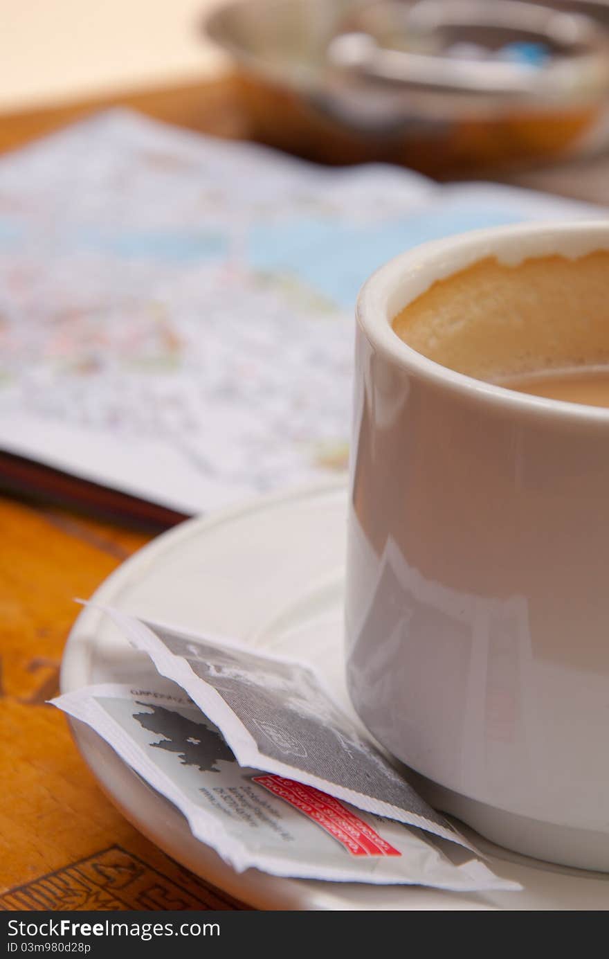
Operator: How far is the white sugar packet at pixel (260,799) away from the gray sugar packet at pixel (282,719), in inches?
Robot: My estimate is 0.5 inches.
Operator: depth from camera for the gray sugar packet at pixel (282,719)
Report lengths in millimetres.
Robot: I'd say 199 millimetres.
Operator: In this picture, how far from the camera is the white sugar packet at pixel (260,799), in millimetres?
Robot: I'd say 190 millimetres.
